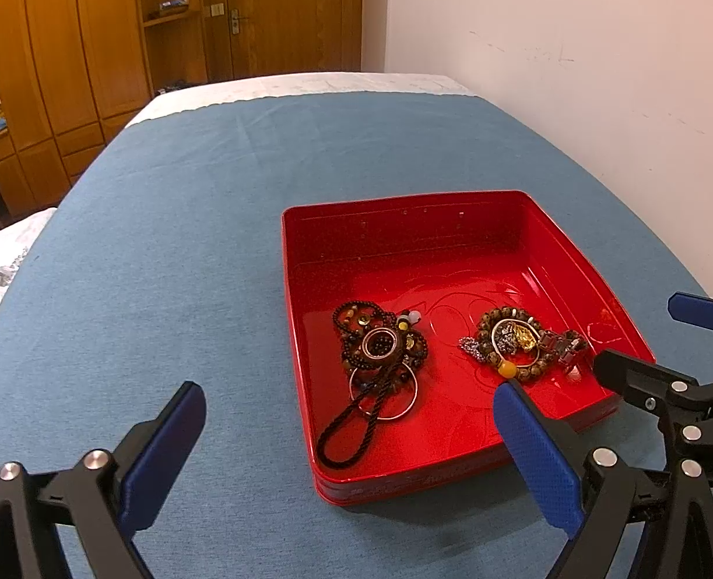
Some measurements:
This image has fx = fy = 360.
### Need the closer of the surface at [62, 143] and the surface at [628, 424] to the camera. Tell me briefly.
The surface at [628, 424] is in front.

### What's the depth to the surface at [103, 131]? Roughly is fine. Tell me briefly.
That's 155 cm.

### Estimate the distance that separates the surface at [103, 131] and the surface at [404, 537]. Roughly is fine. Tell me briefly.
That's roughly 230 cm.

